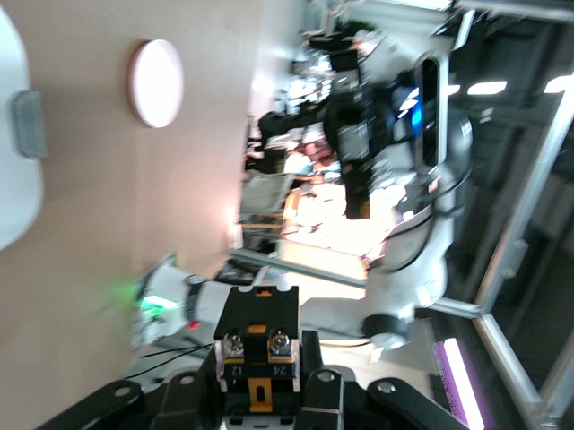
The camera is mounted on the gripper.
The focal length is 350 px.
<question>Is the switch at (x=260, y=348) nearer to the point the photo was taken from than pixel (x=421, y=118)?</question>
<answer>yes</answer>
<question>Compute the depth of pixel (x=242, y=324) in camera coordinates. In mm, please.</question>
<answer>121</answer>
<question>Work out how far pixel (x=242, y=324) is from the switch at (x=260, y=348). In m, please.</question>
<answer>0.011</answer>
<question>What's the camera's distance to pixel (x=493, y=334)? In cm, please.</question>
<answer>130.0</answer>
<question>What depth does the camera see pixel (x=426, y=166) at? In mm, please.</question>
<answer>322</answer>
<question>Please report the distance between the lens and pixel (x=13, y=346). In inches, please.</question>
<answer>21.5</answer>
